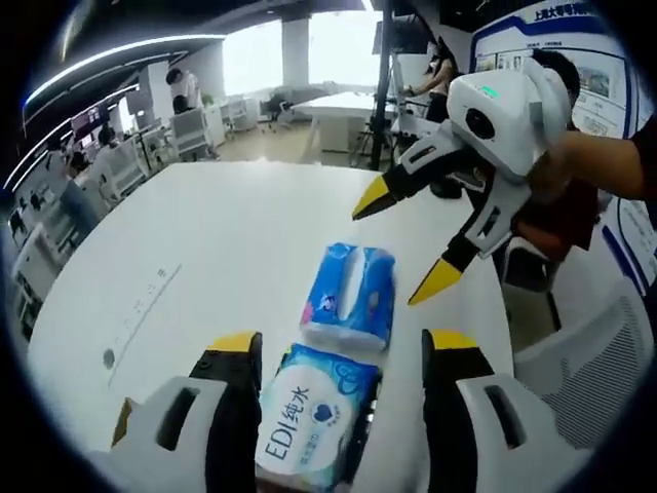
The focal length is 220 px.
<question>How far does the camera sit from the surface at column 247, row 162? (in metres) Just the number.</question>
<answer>0.660</answer>
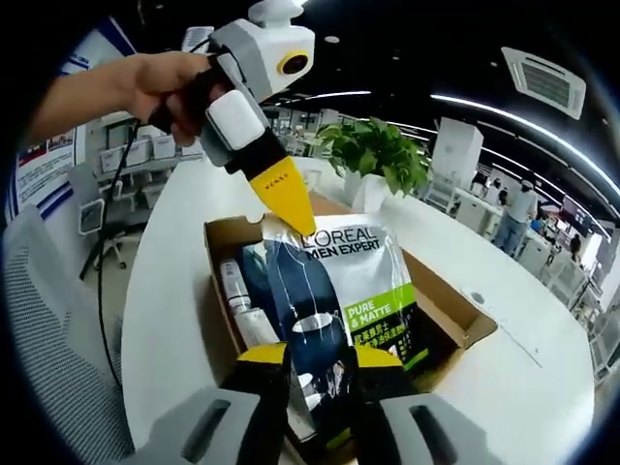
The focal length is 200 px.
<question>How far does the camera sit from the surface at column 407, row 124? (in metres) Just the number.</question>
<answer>4.708</answer>
